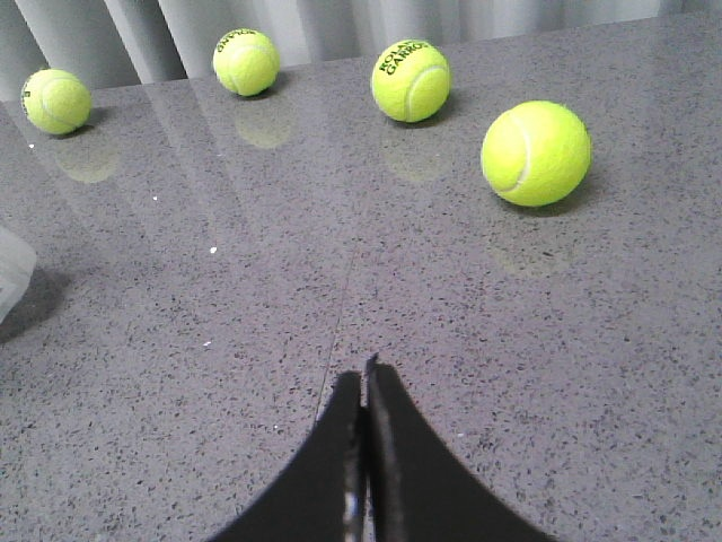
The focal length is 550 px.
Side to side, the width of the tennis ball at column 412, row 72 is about 65 mm.
